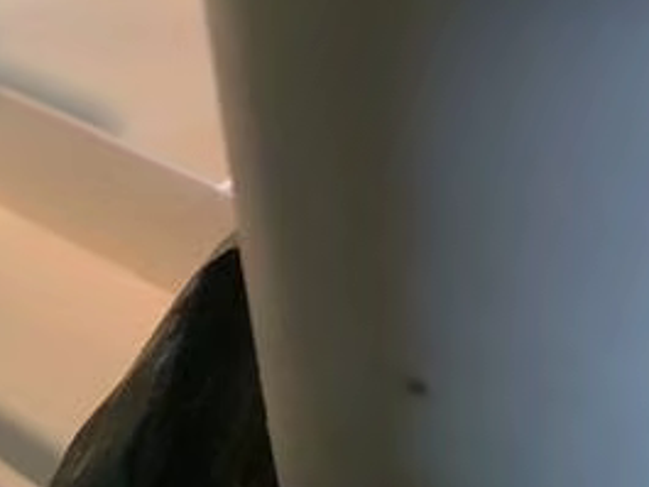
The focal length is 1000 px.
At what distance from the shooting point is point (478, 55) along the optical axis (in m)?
0.05

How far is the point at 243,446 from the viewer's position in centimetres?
6.5

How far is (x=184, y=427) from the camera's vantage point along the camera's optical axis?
66mm

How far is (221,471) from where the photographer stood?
0.210 feet

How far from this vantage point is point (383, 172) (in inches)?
2.08

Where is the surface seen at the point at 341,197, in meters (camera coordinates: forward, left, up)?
(0.055, -0.001, 0.003)

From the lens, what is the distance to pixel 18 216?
20.2 cm

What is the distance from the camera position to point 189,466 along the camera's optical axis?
6.4 cm

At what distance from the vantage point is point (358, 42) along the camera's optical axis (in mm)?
50

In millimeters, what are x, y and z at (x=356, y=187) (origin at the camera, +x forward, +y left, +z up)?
(54, -2, 3)

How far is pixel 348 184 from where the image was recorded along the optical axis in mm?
55
